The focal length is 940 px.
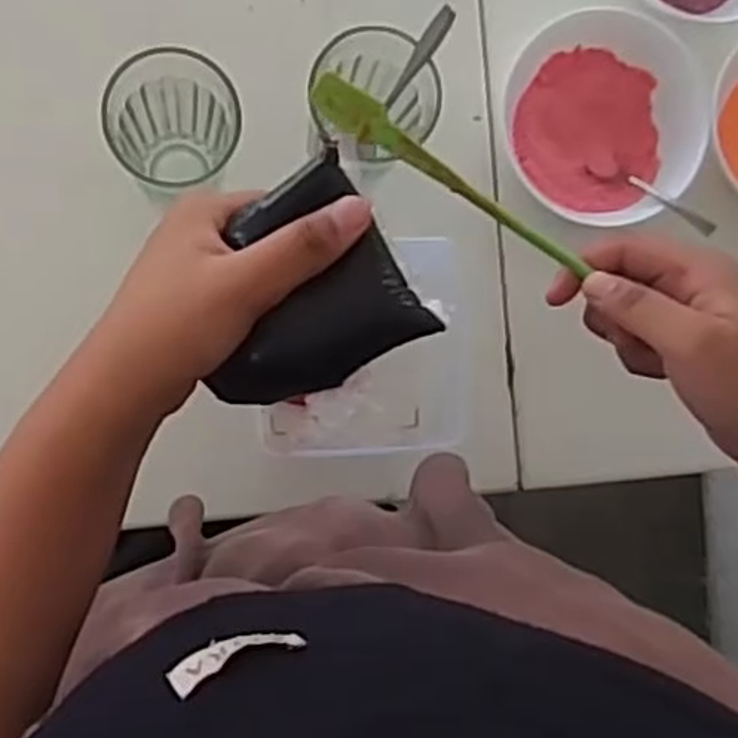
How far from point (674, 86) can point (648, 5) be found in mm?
60

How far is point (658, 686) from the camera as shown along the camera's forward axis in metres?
0.258

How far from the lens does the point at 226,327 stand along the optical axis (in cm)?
37.3

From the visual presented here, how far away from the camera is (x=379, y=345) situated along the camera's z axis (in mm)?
390

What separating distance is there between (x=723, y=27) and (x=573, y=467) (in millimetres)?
321

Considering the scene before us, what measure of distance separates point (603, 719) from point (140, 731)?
0.401 feet

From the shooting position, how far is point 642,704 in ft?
0.810

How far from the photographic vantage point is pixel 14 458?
363mm

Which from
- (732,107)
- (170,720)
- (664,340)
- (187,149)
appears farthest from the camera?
(732,107)

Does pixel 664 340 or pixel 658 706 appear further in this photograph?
pixel 664 340

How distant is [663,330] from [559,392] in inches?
11.95

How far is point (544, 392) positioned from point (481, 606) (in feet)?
1.393

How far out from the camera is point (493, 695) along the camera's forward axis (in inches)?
9.28

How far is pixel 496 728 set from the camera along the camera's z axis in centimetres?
22.5

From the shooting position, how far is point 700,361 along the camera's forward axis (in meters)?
0.399

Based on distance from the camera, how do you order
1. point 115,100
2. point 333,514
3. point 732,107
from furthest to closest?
point 732,107 > point 115,100 > point 333,514

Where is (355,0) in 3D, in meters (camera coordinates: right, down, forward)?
(-0.010, -0.263, 0.706)

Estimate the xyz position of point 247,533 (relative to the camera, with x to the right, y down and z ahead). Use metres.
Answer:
(-0.065, 0.089, 0.498)

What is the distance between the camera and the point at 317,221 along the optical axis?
1.236 feet

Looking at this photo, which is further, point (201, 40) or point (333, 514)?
point (201, 40)

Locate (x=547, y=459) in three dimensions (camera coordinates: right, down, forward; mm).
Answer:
(133, 68, 705)

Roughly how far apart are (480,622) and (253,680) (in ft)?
0.238
